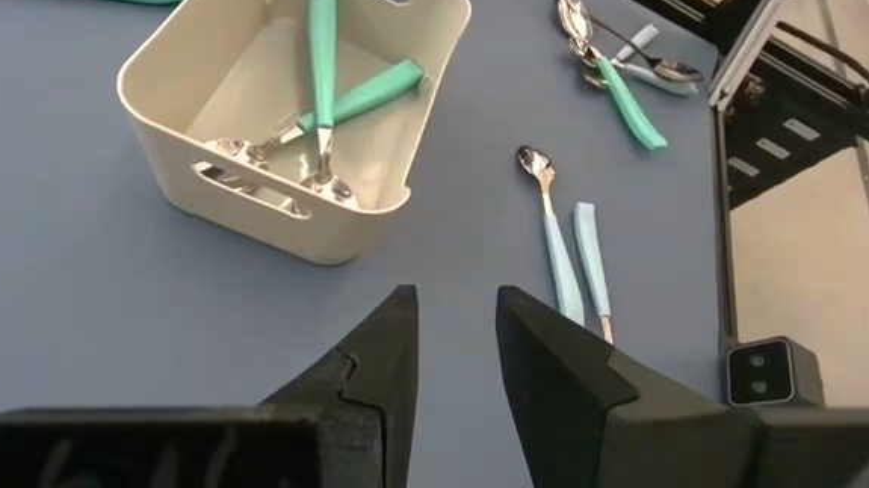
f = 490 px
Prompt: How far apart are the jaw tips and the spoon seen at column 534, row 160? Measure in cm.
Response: 28.7 cm.

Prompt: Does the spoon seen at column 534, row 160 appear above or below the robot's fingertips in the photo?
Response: Above.

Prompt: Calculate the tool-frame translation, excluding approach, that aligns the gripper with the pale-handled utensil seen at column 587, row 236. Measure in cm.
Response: Right by 11.4 cm, down by 7.5 cm.

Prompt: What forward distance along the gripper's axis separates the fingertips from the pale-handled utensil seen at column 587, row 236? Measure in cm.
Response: 23.3 cm.

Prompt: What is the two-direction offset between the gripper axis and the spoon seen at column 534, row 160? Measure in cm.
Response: Right by 8.0 cm, down by 2.9 cm.

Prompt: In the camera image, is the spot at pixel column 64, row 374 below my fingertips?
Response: Yes.

